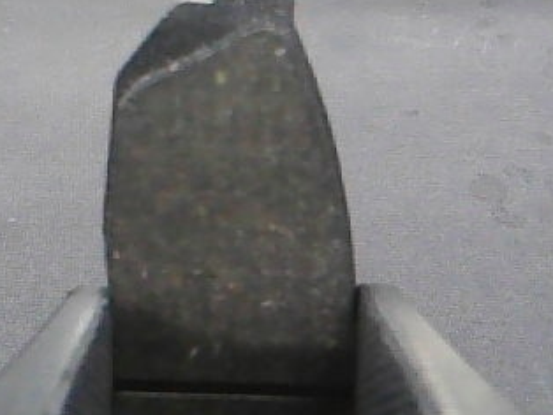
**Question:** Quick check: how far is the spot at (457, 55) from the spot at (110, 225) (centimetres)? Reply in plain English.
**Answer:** The segment joining the spot at (457, 55) and the spot at (110, 225) has a length of 52.1 cm.

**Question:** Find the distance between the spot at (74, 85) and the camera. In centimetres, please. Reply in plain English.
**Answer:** The z-distance from the camera to the spot at (74, 85) is 61.7 cm.

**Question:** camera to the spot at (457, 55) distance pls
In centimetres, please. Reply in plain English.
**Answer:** Along the camera's viewing axis, the spot at (457, 55) is 60.6 cm out.

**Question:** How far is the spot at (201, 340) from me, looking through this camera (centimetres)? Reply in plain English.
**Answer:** Along the camera's viewing axis, the spot at (201, 340) is 12.1 cm out.

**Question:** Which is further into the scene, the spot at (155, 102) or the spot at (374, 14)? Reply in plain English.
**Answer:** Between the spot at (155, 102) and the spot at (374, 14), the more distant from the lens is the spot at (374, 14).

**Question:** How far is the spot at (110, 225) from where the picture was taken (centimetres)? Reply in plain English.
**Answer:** The distance from the camera to the spot at (110, 225) is 11.8 cm.

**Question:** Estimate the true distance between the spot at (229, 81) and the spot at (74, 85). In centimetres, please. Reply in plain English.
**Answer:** The spot at (229, 81) and the spot at (74, 85) sit about 52.4 cm from each other.

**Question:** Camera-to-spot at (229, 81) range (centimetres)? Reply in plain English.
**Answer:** As far as I can tell, the spot at (229, 81) is 11.6 cm from the camera.

